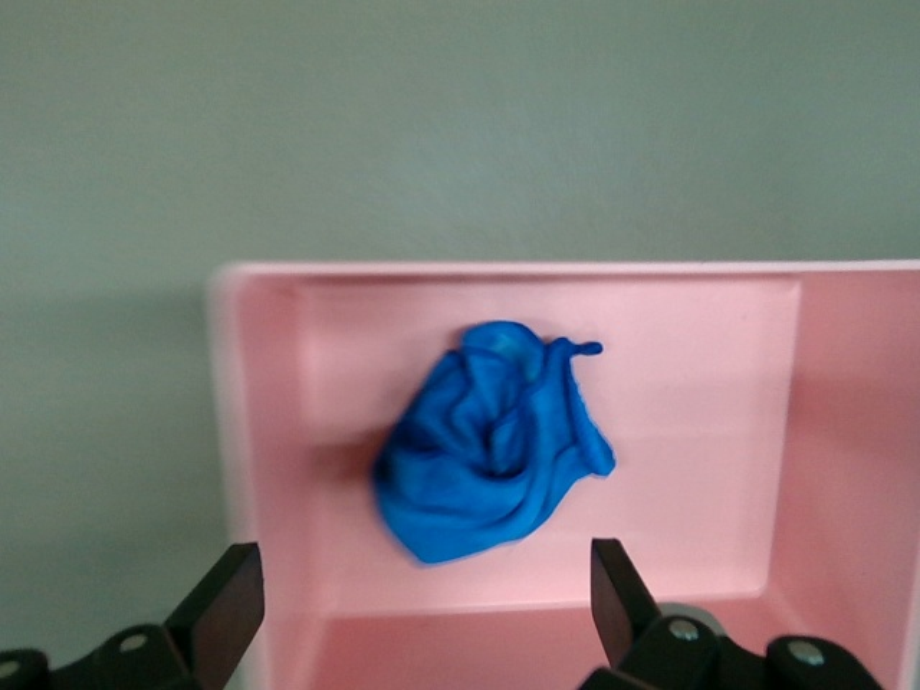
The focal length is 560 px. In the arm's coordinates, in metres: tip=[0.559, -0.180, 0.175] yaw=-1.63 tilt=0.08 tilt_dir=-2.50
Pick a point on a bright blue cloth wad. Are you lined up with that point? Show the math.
Bright blue cloth wad: pixel (496, 437)
Going straight down, the gripper lands at: (427, 409)
Offset right in the picture ≈ 0.037 m
Offset up in the picture ≈ -0.015 m
Picture right, in the arm's axes = (cos(yaw), sin(yaw)) = (cos(-1.63), sin(-1.63)) = (-0.059, -0.998)
Picture up, in the arm's axes = (-sin(yaw), cos(yaw)) = (0.998, -0.059)
Move = offset right · picture right + offset up · picture up = 0.037 · (-0.059, -0.998) + (-0.015) · (0.998, -0.059) = (-0.017, -0.036) m
Target = tip + move = (0.559, -0.180) + (-0.017, -0.036) = (0.542, -0.216) m
Distance to move = √((-0.017)² + (-0.036)²) = 0.040 m
Lined up (within 0.02 m)? 0.040 ≥ 0.02, so no
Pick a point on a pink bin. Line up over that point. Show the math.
Pink bin: pixel (752, 388)
Going straight down, the gripper lands at: (427, 409)
Offset right in the picture ≈ 0.199 m
Offset up in the picture ≈ 0.000 m
Picture right, in the arm's axes = (cos(yaw), sin(yaw)) = (cos(-1.63), sin(-1.63)) = (-0.059, -0.998)
Picture up, in the arm's axes = (-sin(yaw), cos(yaw)) = (0.998, -0.059)
Move = offset right · picture right + offset up · picture up = 0.199 · (-0.059, -0.998) + 0.000 · (0.998, -0.059) = (-0.012, -0.199) m
Target = tip + move = (0.559, -0.180) + (-0.012, -0.199) = (0.547, -0.379) m
Distance to move = √((-0.012)² + (-0.199)²) = 0.199 m
Lined up to begin with (within 0.02 m)? 0.199 ≥ 0.02, so no
